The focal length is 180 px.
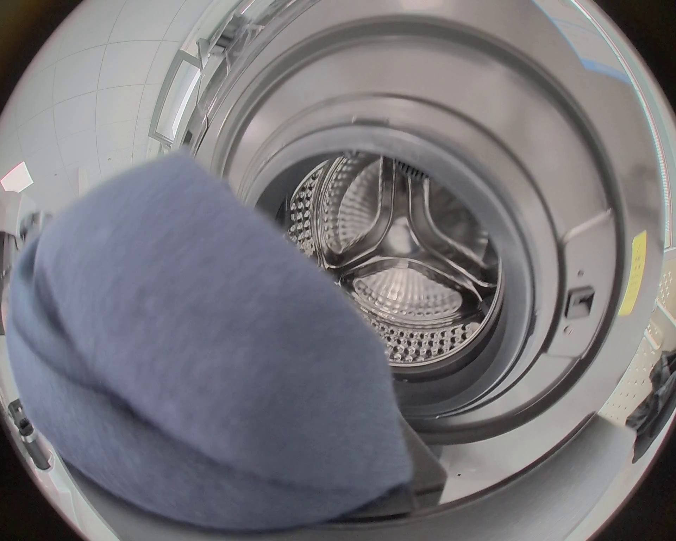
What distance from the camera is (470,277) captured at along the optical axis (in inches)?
13.74

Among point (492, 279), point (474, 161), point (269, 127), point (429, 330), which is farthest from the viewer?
point (429, 330)

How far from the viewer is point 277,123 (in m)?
0.12

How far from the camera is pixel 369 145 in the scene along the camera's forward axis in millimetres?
95

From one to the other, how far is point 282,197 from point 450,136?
0.18 meters

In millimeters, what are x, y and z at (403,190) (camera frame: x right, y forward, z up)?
(133, 345, 162)

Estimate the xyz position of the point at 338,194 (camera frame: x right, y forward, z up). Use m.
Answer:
(0.001, 0.456, 0.195)

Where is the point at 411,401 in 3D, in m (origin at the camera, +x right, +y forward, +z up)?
(0.088, 0.180, -0.159)

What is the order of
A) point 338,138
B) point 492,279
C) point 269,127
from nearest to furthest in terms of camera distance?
point 338,138 → point 269,127 → point 492,279

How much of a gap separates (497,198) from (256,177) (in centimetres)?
18.8

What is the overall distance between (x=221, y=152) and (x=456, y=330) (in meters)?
0.53

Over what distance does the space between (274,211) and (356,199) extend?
0.27 meters

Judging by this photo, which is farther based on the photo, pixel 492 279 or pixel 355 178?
pixel 355 178

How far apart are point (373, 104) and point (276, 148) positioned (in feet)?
0.28

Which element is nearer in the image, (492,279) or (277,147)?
(277,147)

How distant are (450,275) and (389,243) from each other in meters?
0.16

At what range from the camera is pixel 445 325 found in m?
0.39

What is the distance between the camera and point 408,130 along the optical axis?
8.2 cm

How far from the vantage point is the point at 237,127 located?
5.56 inches

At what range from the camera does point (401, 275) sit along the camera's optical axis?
1.460 feet

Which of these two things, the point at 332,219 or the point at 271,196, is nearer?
the point at 271,196

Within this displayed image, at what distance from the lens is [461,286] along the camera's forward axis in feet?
1.21

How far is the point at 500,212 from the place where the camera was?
0.07m
